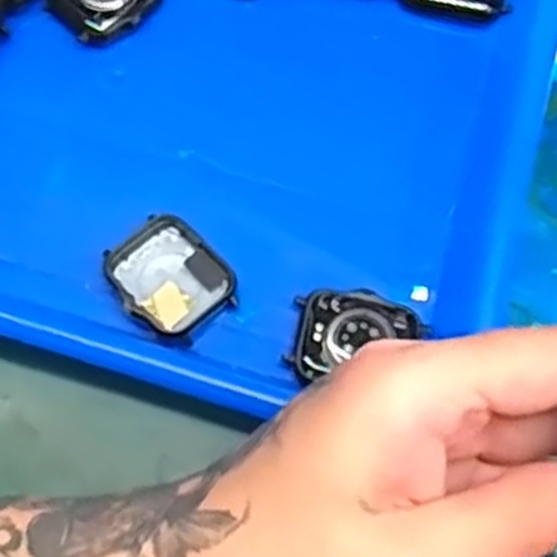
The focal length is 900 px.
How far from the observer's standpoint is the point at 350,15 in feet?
1.281

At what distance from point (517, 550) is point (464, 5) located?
0.802 ft

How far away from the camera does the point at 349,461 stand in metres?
0.213

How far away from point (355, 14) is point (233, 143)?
8.0cm

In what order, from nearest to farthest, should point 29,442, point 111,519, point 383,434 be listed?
1. point 383,434
2. point 111,519
3. point 29,442

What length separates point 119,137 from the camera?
362mm

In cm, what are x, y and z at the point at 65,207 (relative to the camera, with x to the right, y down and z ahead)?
(-8.5, -2.8, 35.0)

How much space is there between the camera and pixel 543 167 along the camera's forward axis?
1.220ft

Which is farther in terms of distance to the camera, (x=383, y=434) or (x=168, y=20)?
(x=168, y=20)

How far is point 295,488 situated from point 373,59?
22.5 centimetres

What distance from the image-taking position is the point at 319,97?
38.0cm

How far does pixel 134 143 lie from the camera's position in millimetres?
362

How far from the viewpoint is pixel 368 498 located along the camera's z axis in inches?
8.45

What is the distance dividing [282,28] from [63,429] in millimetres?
194

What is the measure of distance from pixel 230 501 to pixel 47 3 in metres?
0.246

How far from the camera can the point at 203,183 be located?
36.0 centimetres

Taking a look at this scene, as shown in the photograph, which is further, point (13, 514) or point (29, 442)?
point (29, 442)

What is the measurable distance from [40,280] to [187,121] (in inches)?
3.58

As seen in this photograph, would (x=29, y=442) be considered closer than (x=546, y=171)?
Yes

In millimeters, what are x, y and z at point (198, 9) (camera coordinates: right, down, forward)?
(-35, -117, 384)

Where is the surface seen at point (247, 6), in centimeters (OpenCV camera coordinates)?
(-1.4, -11.9, 38.9)

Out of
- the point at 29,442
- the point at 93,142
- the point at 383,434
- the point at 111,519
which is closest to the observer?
the point at 383,434

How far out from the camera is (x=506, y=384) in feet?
0.710
